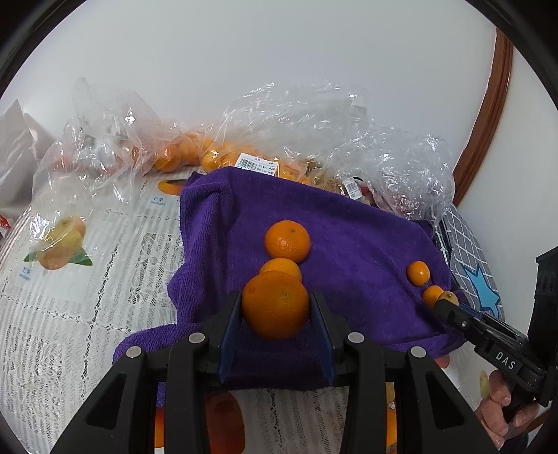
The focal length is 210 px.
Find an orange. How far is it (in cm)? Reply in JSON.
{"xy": [276, 306], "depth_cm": 10.6}
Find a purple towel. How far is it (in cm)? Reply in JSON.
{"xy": [363, 249], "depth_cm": 25.7}
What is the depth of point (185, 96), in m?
0.28
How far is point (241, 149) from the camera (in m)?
0.29
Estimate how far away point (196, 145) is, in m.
0.28
